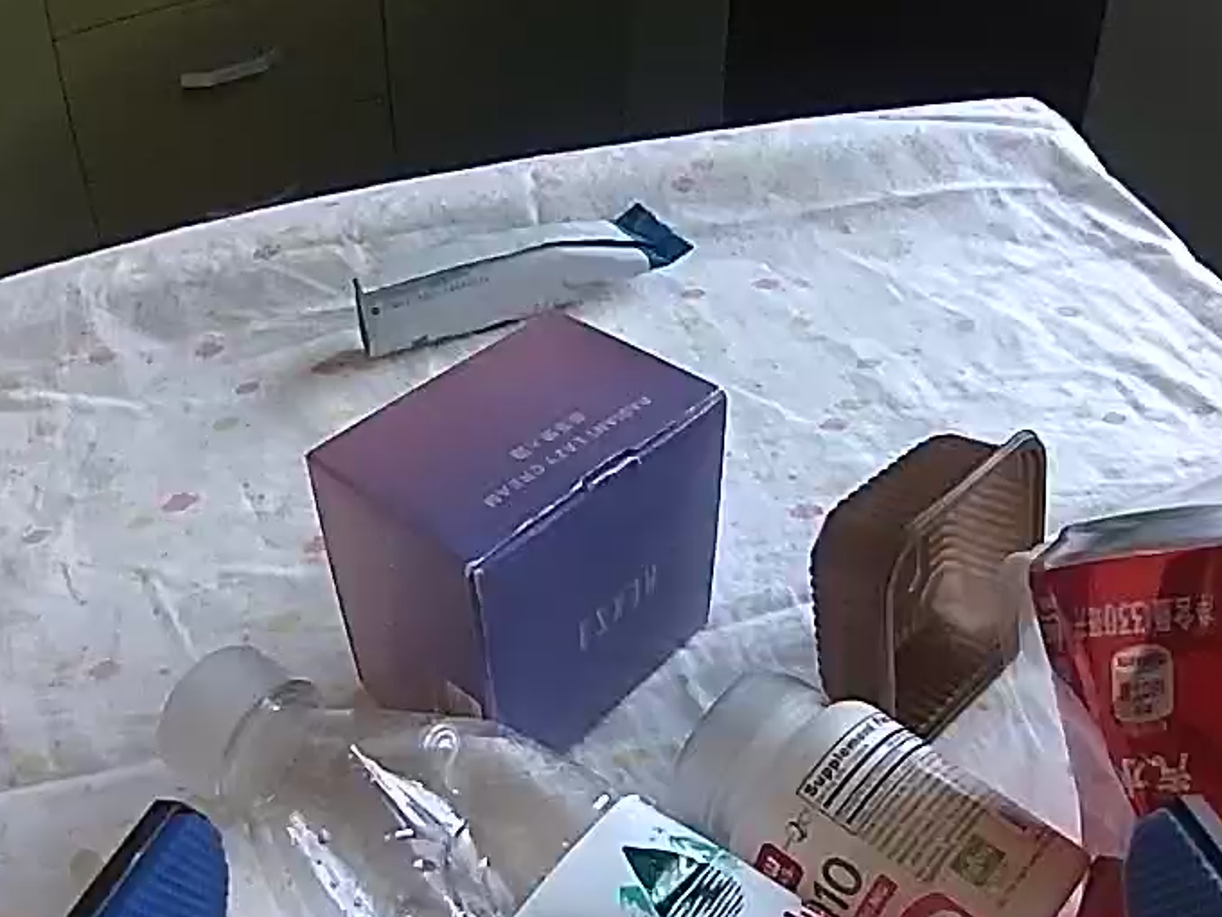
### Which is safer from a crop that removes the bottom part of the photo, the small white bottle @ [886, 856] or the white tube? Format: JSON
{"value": "the white tube"}

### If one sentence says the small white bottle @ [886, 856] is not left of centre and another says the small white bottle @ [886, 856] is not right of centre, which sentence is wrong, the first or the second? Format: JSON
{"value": "the second"}

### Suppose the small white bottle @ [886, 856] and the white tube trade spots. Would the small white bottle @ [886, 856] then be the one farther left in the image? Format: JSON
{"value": "yes"}

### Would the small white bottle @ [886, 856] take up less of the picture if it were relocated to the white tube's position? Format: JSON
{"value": "yes"}

